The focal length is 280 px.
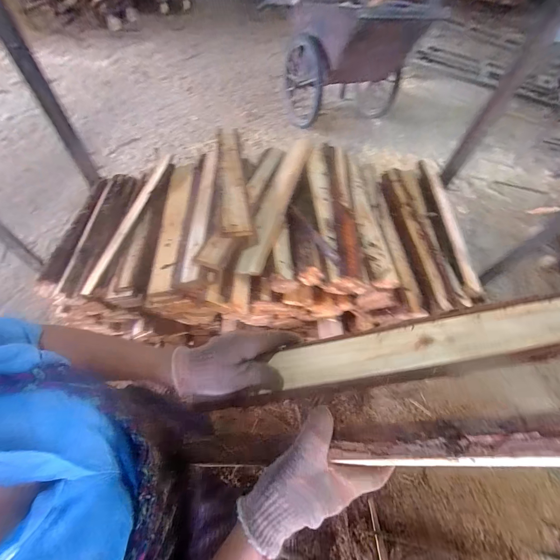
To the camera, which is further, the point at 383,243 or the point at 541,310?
the point at 383,243

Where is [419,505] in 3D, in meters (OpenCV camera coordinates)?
(0.593, 0.959, 1.198)

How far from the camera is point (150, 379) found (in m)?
0.361

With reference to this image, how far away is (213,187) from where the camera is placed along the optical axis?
0.757 metres

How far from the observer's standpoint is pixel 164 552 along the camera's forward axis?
10.68 inches

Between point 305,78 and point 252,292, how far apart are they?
7.580 ft

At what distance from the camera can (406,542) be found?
3.674 ft

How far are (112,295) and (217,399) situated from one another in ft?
1.473

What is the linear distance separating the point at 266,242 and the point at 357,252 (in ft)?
0.682

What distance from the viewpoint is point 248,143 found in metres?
2.448

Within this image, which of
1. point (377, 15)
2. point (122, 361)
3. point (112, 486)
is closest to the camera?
point (112, 486)

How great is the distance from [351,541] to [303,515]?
1.155 metres

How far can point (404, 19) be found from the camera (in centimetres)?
172.7

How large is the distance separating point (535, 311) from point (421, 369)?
126mm

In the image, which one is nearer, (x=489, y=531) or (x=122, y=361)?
(x=122, y=361)

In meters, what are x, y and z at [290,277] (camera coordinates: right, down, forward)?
(0.023, -0.006, 0.606)

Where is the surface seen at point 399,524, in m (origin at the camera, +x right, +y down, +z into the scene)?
(0.489, 1.002, 1.155)

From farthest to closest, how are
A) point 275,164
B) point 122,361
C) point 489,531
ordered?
point 489,531 > point 275,164 > point 122,361

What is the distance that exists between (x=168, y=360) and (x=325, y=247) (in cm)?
39.9

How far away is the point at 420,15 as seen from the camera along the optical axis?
1756 mm

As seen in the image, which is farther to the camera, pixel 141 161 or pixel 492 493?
pixel 141 161

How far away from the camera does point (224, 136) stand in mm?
873

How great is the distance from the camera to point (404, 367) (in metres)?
0.316
